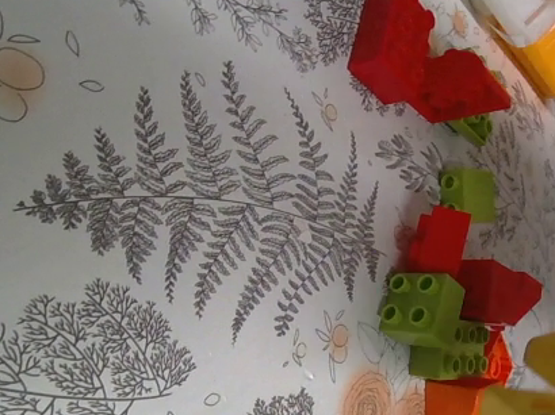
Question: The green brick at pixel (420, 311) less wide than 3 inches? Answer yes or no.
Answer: yes

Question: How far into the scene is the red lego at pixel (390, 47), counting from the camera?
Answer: Approximately 9.4 inches.

